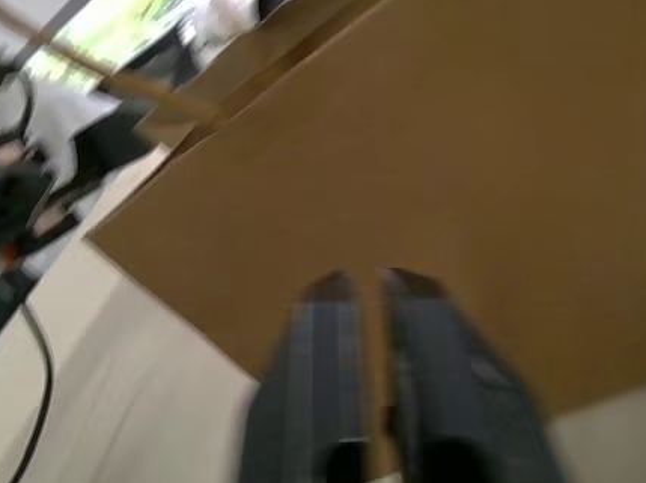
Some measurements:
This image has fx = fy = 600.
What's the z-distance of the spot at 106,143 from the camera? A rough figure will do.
0.33 m

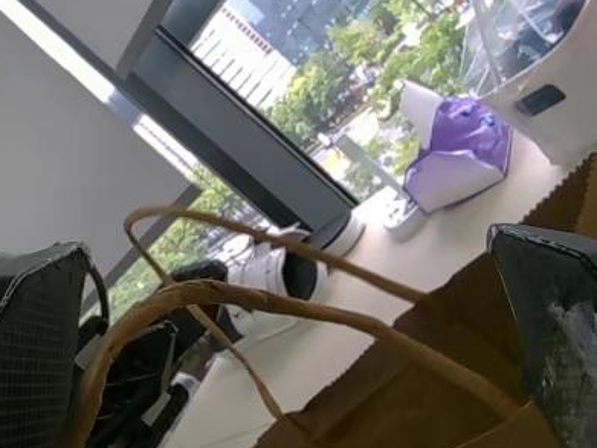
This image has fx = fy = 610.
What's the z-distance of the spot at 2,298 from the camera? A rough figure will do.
0.07 m

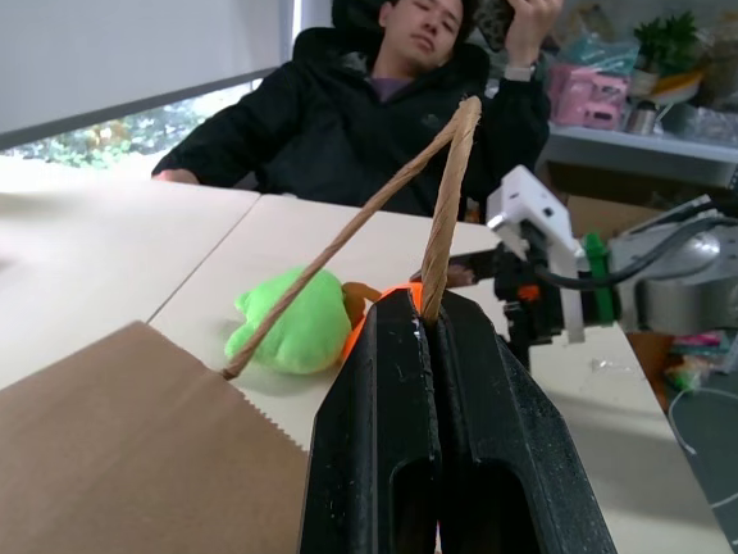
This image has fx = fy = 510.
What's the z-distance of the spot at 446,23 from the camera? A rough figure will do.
1.04 m

